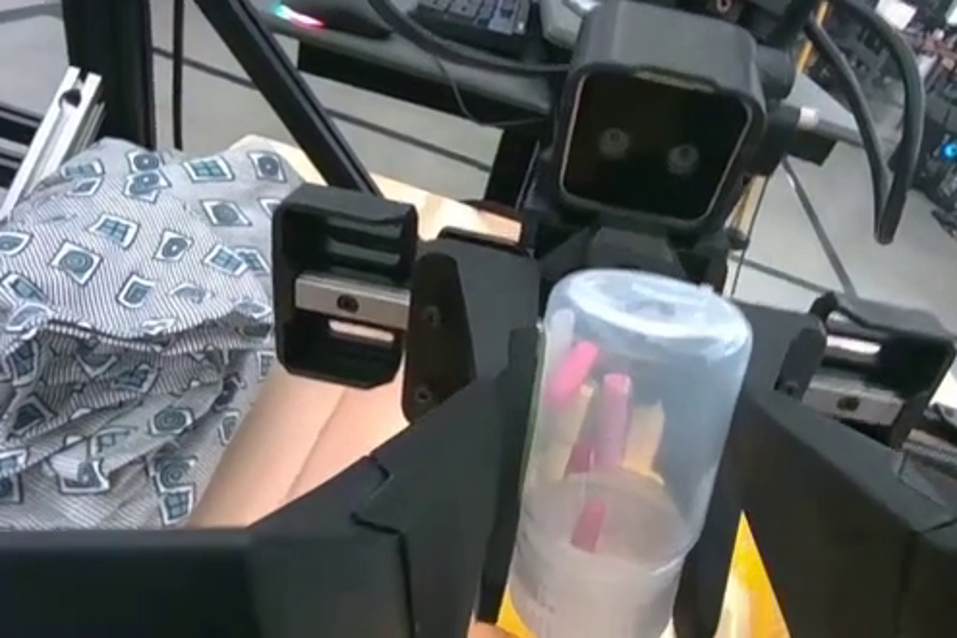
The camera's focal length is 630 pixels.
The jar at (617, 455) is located 0.017 m from the end effector's fingertips.
